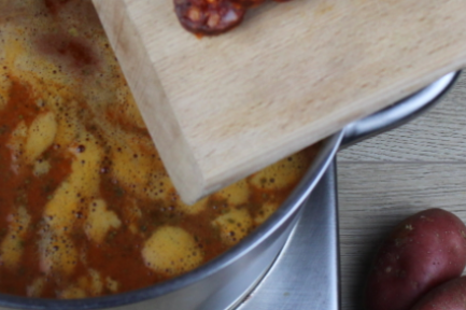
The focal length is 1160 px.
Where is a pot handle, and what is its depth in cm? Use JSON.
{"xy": [398, 111], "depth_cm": 54.0}
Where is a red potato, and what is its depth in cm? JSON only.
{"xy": [413, 264], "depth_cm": 64.3}
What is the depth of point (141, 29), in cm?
50.5
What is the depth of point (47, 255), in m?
0.60
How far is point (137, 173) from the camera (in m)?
0.61
